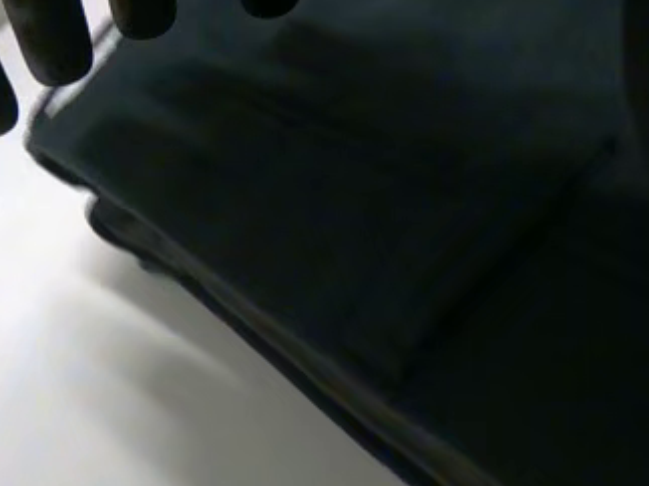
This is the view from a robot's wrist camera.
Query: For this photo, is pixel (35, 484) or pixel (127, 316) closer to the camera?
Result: pixel (35, 484)
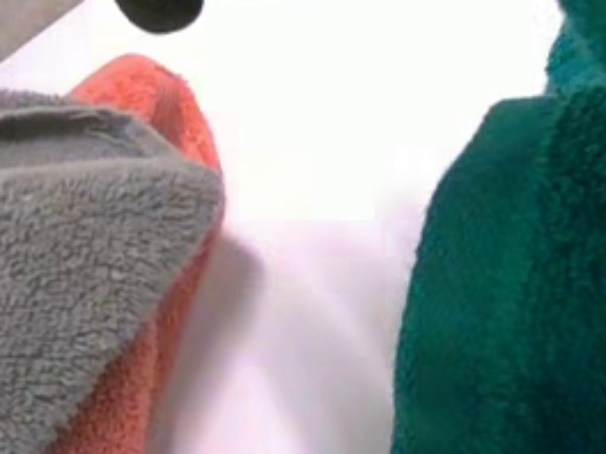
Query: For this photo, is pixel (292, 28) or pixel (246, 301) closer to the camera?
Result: pixel (246, 301)
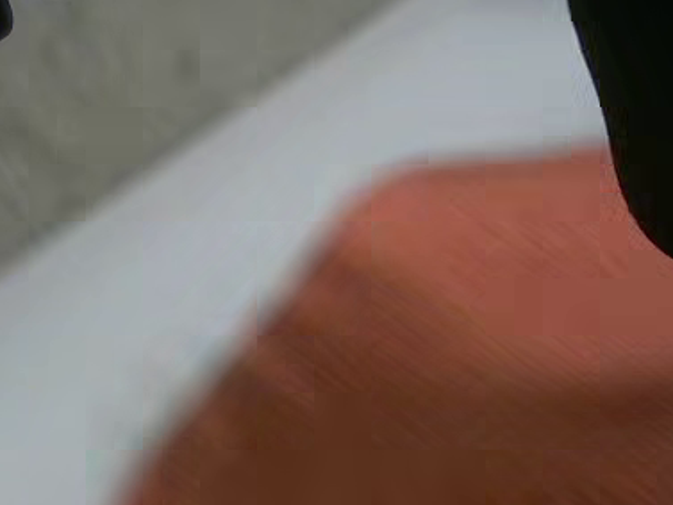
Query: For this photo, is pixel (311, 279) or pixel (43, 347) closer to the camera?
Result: pixel (311, 279)
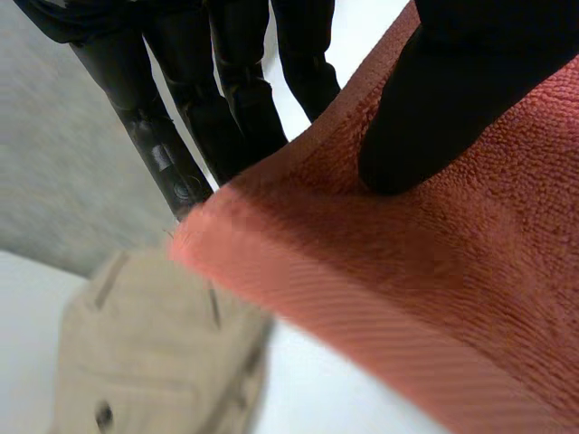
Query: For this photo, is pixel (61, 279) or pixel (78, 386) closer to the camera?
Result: pixel (78, 386)
